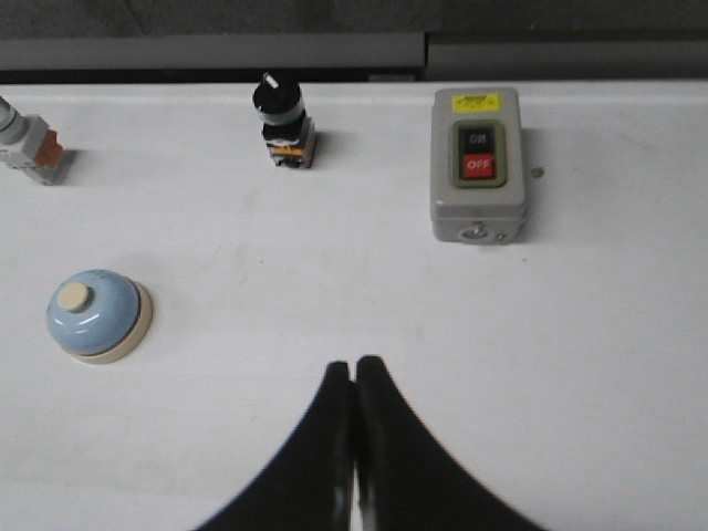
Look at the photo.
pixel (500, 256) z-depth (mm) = 370
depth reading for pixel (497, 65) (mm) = 438
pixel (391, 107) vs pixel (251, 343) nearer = pixel (251, 343)
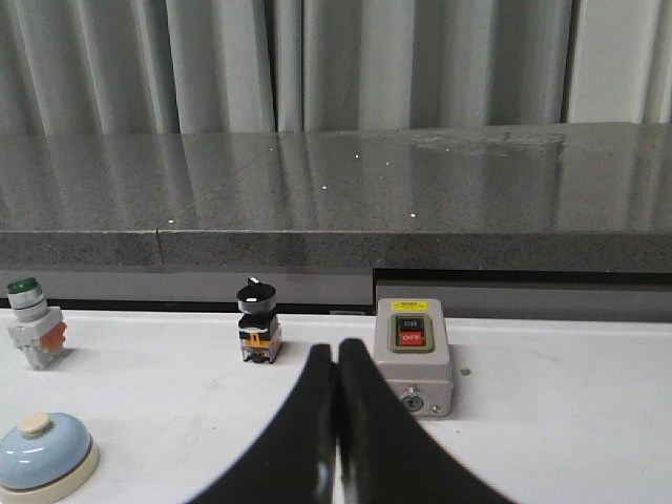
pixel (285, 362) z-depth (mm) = 469
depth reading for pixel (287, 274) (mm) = 546
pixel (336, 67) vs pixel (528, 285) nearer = pixel (528, 285)
